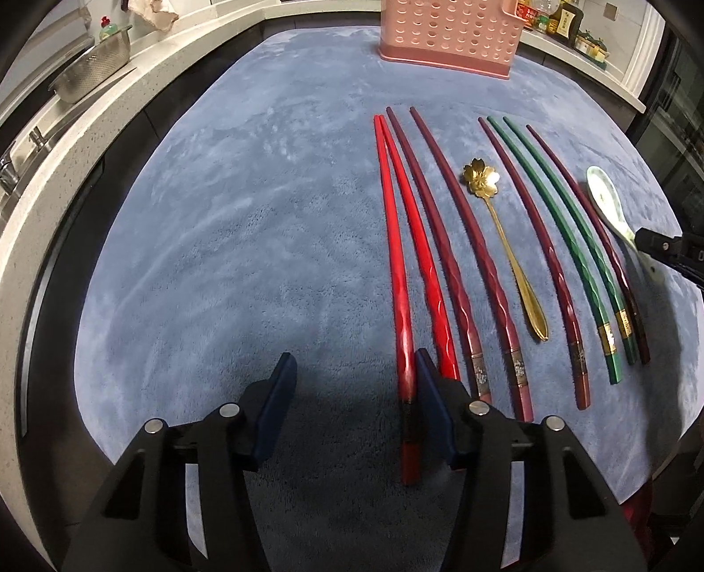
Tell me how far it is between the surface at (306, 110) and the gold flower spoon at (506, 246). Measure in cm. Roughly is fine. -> 19 centimetres.
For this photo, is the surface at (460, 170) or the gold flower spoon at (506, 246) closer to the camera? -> The gold flower spoon at (506, 246).
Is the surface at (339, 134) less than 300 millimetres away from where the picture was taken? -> Yes.
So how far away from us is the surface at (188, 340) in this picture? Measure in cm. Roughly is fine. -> 12 centimetres.
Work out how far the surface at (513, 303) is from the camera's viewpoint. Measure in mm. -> 127 millimetres.
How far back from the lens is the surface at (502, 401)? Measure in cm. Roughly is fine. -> 11 centimetres.
